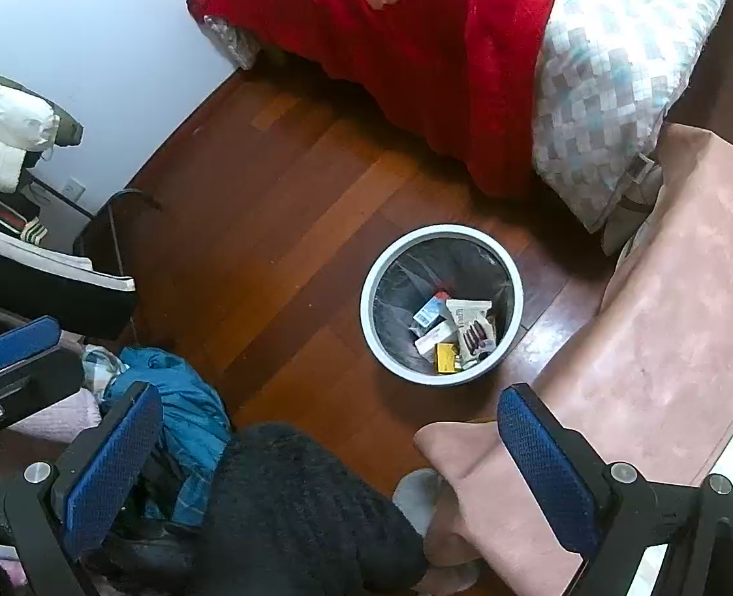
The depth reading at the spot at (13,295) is 0.620 m.
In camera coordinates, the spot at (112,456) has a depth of 0.075 m.
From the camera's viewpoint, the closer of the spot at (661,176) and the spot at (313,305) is the spot at (661,176).
